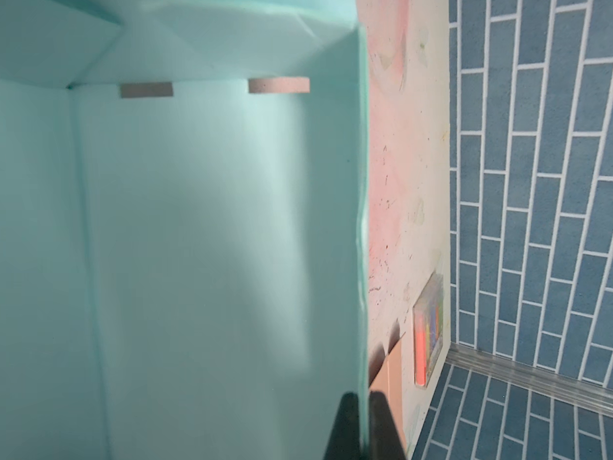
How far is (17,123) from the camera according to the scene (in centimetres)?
11.7

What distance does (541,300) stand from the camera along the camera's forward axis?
1.921 feet

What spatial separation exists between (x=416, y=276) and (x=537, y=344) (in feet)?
1.32

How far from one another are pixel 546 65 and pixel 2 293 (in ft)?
1.92

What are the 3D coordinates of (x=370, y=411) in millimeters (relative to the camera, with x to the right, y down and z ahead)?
(17, 42, 83)

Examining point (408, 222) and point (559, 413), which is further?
point (559, 413)

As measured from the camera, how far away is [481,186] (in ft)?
1.83

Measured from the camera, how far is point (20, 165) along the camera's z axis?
4.77 inches

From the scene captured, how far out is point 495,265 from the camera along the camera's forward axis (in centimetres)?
61.1

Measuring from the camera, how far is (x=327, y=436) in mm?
124

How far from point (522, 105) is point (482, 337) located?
484mm

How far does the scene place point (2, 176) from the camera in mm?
117

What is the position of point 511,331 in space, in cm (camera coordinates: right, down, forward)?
(44.2, 20.5, 65.8)

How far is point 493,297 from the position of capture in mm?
648

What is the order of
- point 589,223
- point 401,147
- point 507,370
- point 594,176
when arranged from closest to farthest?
1. point 401,147
2. point 594,176
3. point 589,223
4. point 507,370

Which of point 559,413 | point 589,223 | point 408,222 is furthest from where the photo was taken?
point 559,413

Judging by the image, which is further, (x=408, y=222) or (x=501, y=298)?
(x=501, y=298)

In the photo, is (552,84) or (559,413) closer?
(552,84)

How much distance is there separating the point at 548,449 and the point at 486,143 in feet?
1.78

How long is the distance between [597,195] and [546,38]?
23.8 centimetres

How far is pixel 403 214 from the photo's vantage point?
15.49 inches

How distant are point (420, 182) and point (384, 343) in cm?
20.1

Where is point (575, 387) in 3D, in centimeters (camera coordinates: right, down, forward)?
(55.6, 30.5, 61.4)
